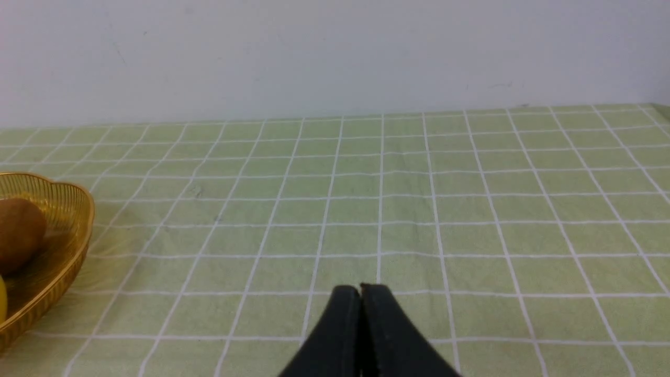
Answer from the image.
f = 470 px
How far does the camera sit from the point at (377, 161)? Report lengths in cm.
53.3 centimeters.
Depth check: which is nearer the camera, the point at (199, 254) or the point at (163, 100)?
The point at (199, 254).
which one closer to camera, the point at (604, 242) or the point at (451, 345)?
The point at (451, 345).
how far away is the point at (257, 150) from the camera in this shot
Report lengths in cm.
57.6 centimeters.
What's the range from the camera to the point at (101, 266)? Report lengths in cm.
41.6 centimeters.
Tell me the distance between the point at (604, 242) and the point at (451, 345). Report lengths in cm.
17.3 centimeters.
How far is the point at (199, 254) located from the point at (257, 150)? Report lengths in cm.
18.9 centimeters.
